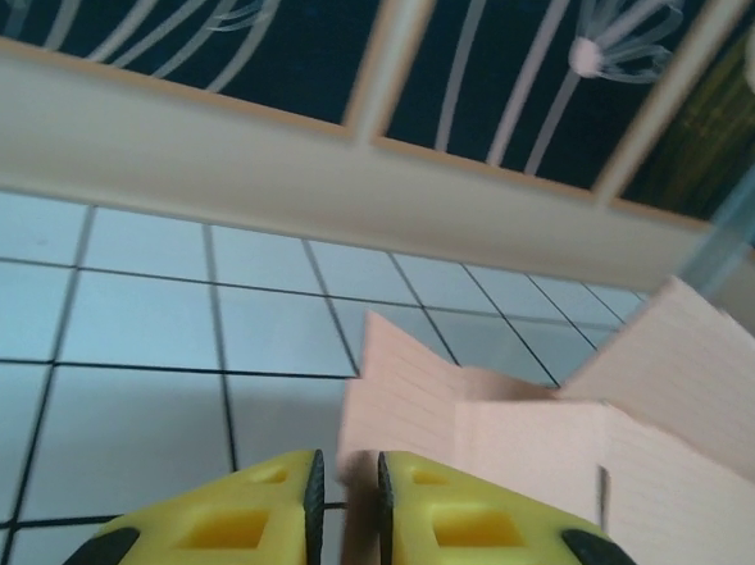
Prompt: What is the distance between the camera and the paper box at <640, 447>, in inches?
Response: 5.8 in.

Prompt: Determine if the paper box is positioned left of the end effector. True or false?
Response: False.

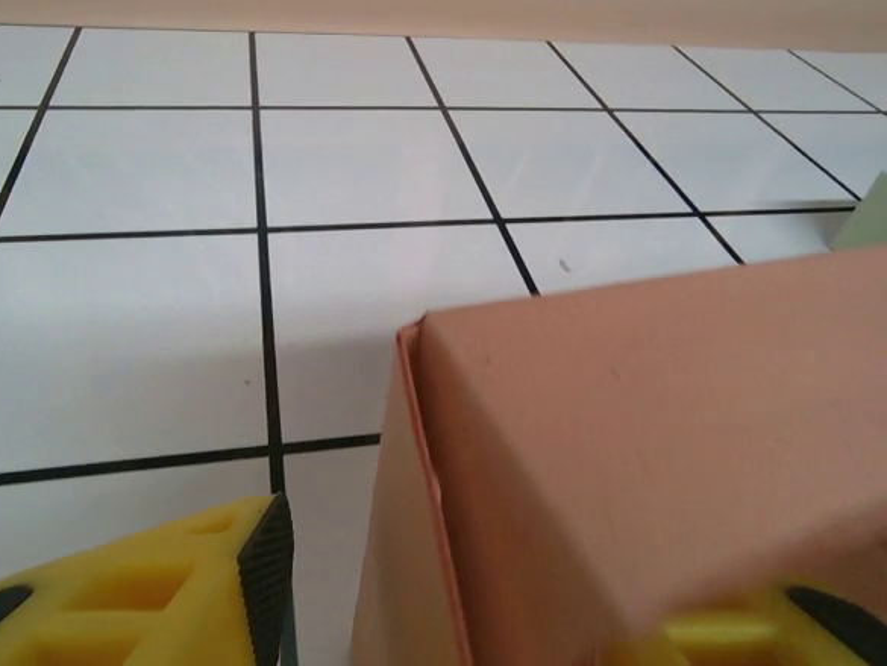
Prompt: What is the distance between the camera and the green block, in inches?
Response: 10.0 in.

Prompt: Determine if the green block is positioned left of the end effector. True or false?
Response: False.

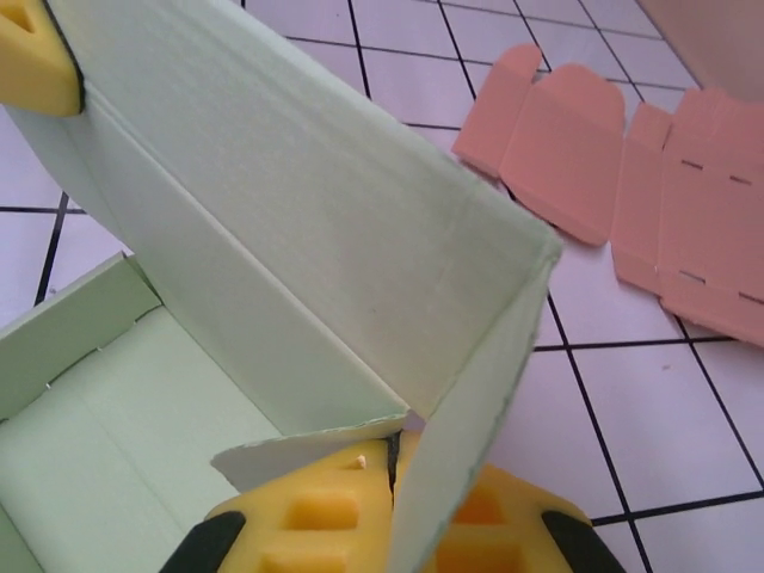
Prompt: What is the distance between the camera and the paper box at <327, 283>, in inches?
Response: 3.1 in.

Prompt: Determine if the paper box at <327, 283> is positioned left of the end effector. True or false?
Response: True.

